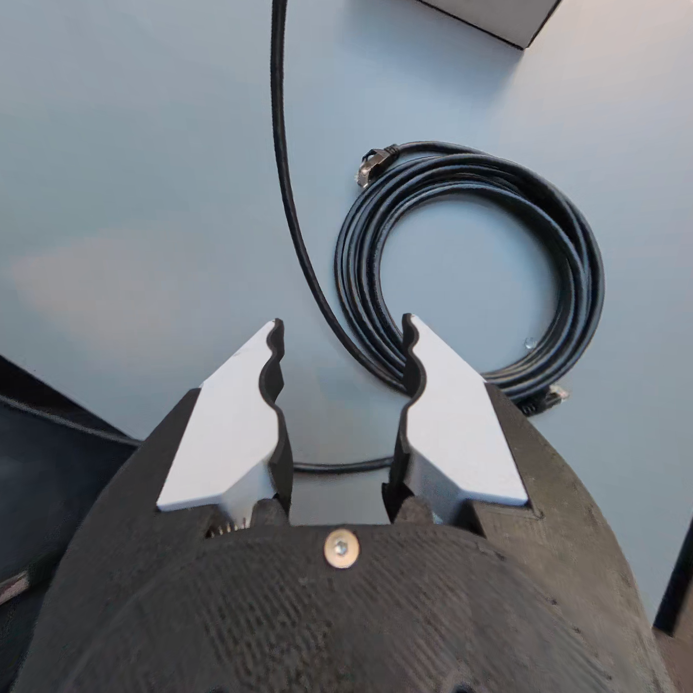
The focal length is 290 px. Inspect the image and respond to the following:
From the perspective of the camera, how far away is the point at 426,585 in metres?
0.046

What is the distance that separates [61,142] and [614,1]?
46.7cm

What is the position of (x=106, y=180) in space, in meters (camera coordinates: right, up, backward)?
(-0.153, 0.106, -0.186)

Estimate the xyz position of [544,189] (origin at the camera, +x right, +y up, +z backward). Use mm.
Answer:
(144, 114, -211)

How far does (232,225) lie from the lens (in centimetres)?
19.4

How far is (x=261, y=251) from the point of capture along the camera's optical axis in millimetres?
194

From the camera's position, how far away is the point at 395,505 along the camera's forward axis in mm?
183

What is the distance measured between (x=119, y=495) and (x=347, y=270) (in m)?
0.164

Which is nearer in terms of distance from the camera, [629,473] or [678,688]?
[629,473]

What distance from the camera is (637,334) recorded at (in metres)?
0.227

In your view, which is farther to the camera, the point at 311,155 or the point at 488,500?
the point at 311,155

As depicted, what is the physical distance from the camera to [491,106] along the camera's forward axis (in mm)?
233

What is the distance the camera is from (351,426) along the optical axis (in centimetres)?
18.9

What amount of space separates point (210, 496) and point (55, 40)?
0.312 meters

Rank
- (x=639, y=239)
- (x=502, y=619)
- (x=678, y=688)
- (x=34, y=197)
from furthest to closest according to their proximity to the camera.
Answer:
(x=678, y=688)
(x=639, y=239)
(x=34, y=197)
(x=502, y=619)

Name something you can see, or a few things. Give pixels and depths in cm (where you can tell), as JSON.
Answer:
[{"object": "coil", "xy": [469, 262], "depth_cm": 21.4}, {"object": "long cable", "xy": [288, 210]}]

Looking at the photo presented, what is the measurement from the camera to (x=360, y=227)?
19.6 cm
